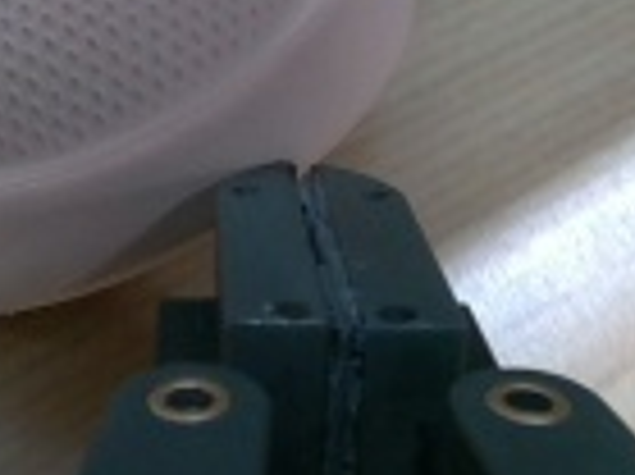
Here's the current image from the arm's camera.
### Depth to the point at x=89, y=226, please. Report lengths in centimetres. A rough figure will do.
about 10 centimeters

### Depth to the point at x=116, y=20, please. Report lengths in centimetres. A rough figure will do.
about 11 centimeters

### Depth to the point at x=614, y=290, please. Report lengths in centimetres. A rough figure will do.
about 13 centimeters

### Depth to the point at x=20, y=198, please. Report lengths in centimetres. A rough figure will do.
about 11 centimeters

